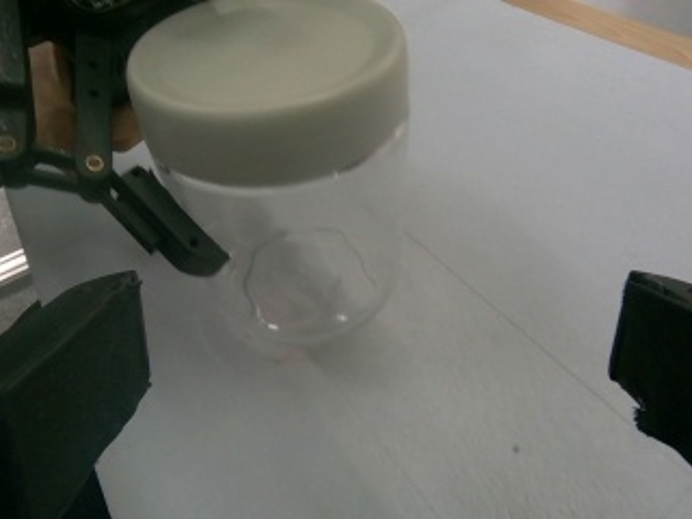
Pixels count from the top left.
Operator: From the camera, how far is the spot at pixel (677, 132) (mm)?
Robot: approximately 335 mm
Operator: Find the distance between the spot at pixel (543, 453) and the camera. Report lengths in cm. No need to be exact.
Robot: approximately 20 cm
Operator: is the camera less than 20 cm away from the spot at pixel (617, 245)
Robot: nope
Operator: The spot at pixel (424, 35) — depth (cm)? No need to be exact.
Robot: approximately 46 cm
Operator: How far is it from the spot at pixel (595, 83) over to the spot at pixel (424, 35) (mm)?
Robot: approximately 163 mm
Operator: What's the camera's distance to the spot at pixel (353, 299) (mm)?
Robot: approximately 259 mm
